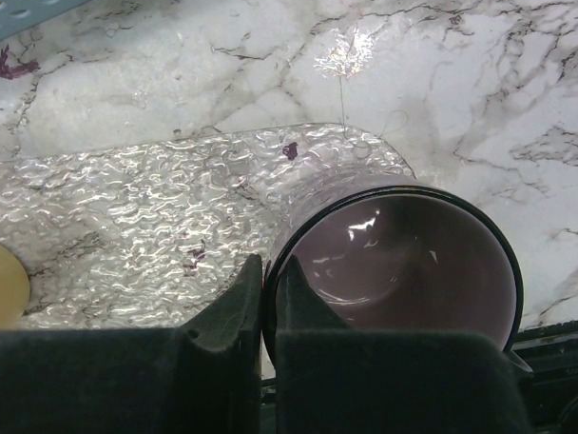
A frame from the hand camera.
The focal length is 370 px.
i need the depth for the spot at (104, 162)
19.9cm
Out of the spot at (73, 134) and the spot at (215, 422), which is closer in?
The spot at (215, 422)
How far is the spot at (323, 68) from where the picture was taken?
18.8cm
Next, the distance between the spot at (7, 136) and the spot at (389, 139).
20.2cm
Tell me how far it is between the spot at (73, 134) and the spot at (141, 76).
4.8cm
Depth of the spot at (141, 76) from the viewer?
18.8cm
